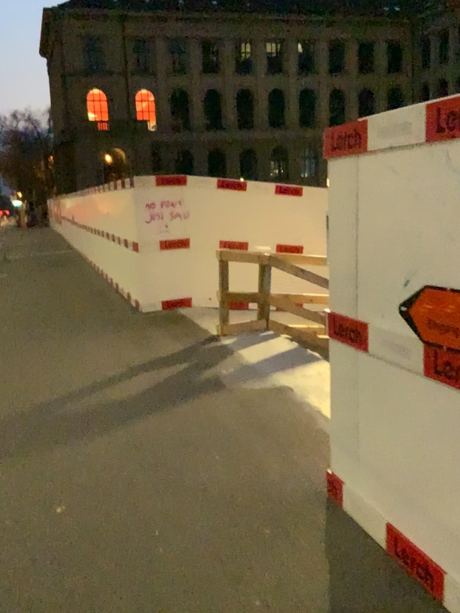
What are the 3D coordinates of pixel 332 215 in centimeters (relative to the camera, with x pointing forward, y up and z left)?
(361, 47, -53)

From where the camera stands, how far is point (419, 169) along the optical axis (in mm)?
2876

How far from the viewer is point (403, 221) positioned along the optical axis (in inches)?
120

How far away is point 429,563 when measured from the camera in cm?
306

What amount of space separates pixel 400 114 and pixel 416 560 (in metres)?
1.99

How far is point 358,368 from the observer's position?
143 inches

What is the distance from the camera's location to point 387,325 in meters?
3.28

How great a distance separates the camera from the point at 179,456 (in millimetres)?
4728

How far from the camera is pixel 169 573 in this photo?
3308 mm

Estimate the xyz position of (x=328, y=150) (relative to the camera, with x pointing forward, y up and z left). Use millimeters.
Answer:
(3514, 788, -499)

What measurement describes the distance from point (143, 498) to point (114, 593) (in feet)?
3.25

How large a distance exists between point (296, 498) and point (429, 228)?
192 centimetres

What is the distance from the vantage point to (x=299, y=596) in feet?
10.1

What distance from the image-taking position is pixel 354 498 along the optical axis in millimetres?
3669

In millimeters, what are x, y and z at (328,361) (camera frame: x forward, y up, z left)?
(3862, -309, -552)
